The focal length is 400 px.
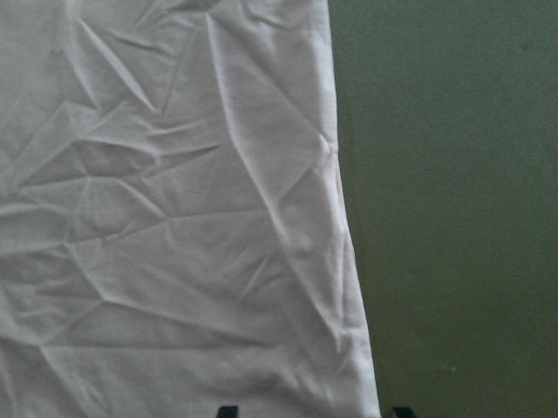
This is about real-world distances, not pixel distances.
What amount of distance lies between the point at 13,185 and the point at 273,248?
0.114 m

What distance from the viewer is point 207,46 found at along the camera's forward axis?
16.8 cm

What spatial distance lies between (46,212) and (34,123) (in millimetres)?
39

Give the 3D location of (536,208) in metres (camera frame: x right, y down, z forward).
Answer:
(0.097, 0.000, 0.153)

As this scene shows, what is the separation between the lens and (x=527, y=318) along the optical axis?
0.150 meters

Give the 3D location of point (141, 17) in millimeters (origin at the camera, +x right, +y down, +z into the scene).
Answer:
(-59, -81, 171)

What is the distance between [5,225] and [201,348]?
3.86 inches

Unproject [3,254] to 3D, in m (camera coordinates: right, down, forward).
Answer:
(-0.116, 0.020, 0.168)

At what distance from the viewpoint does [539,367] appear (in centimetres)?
14.9

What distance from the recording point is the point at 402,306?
0.154m

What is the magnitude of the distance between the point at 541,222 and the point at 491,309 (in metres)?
0.038

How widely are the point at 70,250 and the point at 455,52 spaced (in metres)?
0.175

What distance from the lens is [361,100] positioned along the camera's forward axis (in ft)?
0.528

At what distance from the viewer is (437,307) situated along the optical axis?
153 mm

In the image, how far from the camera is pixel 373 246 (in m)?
0.157

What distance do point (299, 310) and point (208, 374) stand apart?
0.044m

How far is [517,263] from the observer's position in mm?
152

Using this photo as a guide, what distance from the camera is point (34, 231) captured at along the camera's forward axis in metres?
0.168
